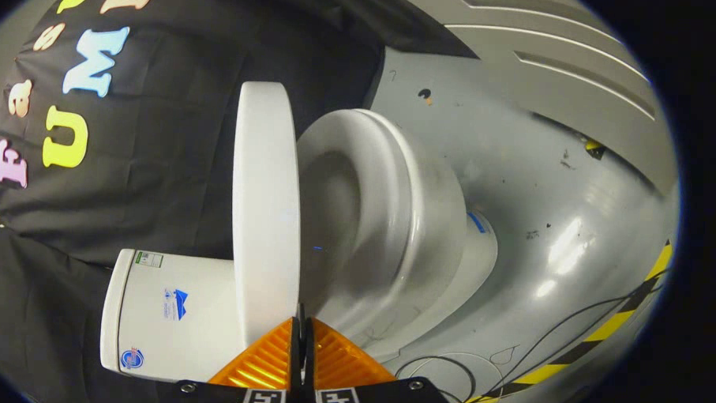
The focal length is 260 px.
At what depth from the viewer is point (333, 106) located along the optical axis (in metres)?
1.088

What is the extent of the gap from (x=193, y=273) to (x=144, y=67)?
98.9 centimetres

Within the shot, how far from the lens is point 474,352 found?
414 mm

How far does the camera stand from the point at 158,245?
95.4 centimetres

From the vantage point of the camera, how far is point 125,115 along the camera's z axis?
2.271 feet

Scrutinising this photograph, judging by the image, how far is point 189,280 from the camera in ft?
1.445

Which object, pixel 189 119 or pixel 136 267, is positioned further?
pixel 189 119

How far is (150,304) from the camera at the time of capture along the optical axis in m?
0.341

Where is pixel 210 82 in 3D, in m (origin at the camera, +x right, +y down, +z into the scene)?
(-0.564, -0.569, 0.818)

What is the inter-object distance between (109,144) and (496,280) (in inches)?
57.24

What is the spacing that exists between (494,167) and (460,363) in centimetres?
51.4

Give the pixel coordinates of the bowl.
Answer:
(394,226)

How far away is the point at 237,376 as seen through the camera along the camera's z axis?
0.238ft

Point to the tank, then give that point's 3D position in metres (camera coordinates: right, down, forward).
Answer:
(173, 313), at (-0.343, 0.248, 0.357)

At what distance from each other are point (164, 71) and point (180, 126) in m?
0.301

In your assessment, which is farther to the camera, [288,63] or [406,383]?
[288,63]

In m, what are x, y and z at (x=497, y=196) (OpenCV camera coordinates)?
(0.331, -0.017, 0.546)

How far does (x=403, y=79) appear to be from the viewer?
91.4 centimetres

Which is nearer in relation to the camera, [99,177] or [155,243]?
[99,177]
